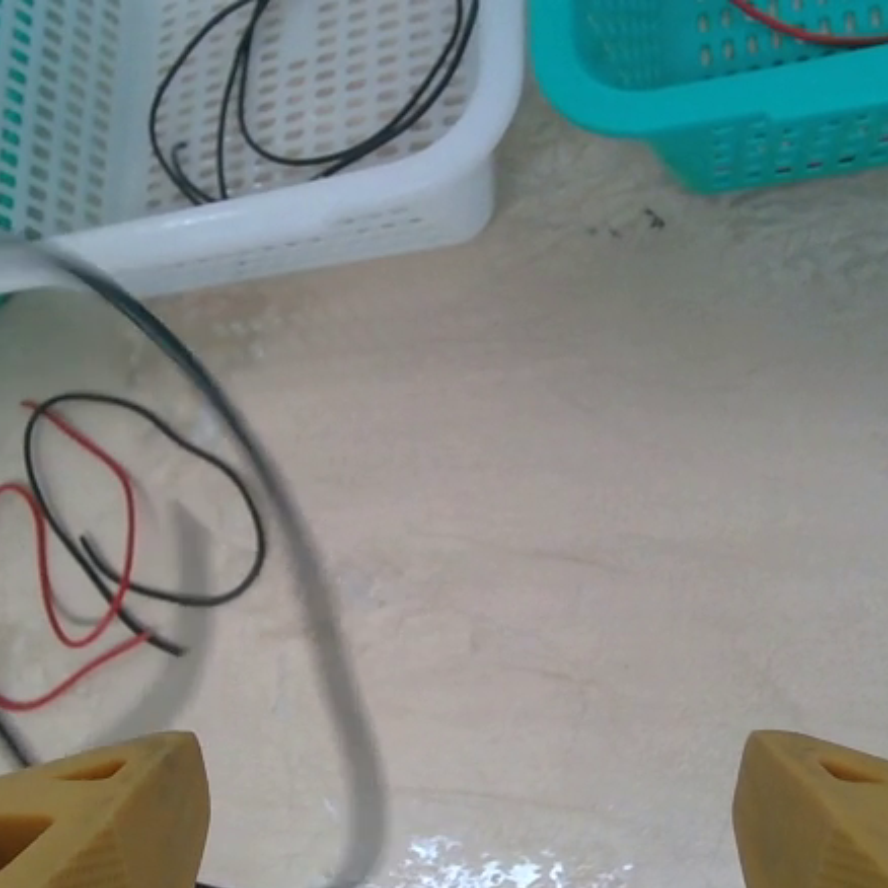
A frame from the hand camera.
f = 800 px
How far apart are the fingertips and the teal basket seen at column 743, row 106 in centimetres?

It measures 19.0 cm.

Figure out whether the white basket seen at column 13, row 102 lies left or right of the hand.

It's left for the white basket seen at column 13, row 102.

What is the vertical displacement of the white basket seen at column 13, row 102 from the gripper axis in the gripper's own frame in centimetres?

Around 6.5 cm up, I think.

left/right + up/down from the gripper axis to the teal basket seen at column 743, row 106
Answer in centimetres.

You'd move 7.0 cm right and 6.7 cm up.

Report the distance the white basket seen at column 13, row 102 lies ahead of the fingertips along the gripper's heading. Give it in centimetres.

Approx. 32.6 cm.

